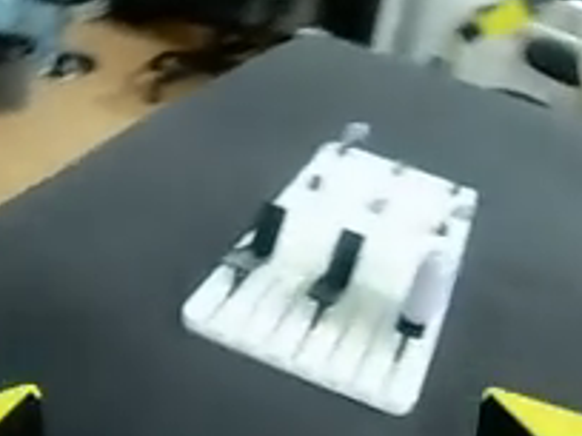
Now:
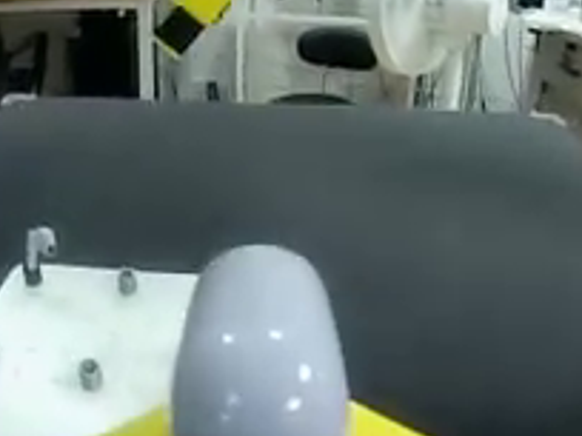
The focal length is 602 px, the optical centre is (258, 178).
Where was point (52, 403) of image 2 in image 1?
[356, 213]
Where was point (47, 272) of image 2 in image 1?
[351, 150]
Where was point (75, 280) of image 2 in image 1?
[368, 159]
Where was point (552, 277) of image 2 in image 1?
out of view
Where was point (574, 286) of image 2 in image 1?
out of view
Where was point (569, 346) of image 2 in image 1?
out of view
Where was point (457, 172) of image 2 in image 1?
out of view
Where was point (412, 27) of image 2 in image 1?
out of view
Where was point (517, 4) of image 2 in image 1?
out of view
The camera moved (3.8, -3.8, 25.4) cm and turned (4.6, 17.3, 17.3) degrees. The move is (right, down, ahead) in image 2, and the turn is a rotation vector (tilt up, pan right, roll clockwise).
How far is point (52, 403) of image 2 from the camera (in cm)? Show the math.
In image 1: (356, 213)
Lens distortion: too large to triangulate
Estimated depth ≈ 25.4 cm
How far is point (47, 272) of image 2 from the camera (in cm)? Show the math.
In image 1: (351, 150)
Lens distortion: too large to triangulate
Estimated depth ≈ 35.4 cm
